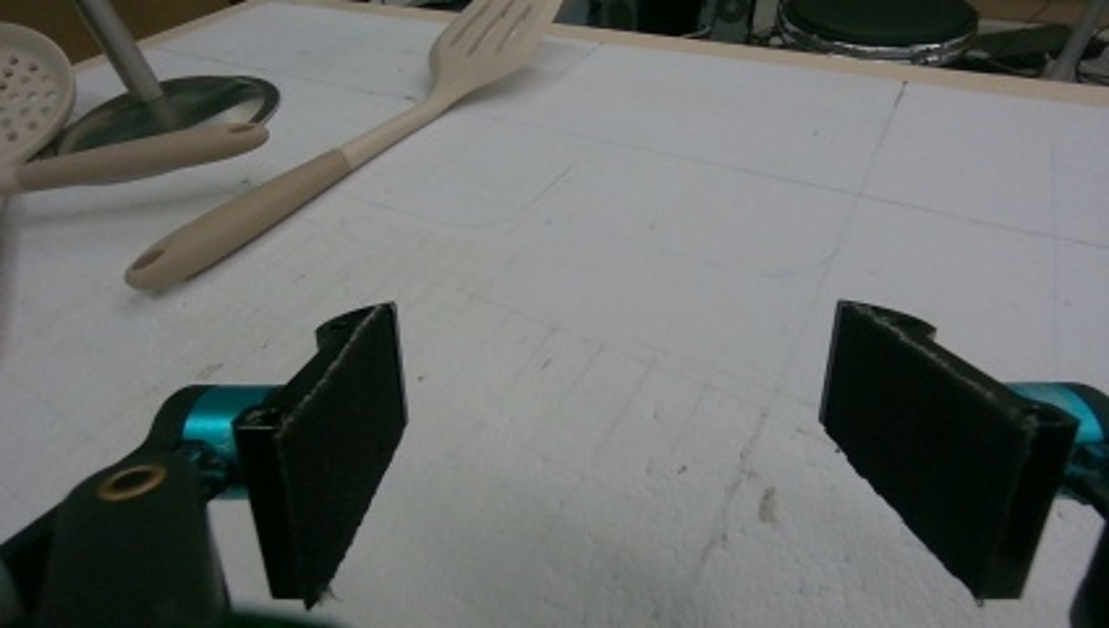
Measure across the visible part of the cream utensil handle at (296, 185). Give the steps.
True size ≈ 18.9 cm
Opposite edges: (132, 285), (434, 103)
Size in pixels = √((434 − 132)² + (285 − 103)²) = 353 px
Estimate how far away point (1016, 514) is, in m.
0.065
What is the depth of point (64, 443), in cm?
19.5
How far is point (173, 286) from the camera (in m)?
0.253
